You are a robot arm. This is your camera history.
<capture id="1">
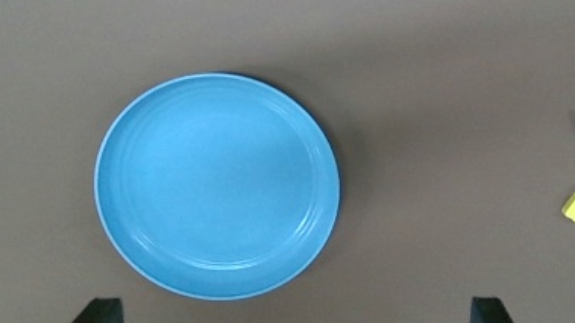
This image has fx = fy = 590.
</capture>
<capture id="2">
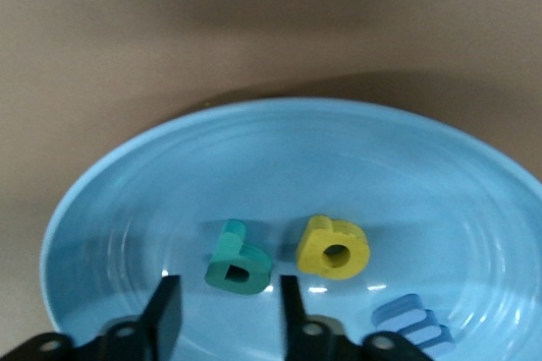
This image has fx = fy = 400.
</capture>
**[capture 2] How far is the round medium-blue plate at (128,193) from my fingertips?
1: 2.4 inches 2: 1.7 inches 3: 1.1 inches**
1: 2.4 inches

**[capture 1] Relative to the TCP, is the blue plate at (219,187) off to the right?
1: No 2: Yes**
1: No

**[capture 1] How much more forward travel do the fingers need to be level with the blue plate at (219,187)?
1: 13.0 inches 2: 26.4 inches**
1: 13.0 inches

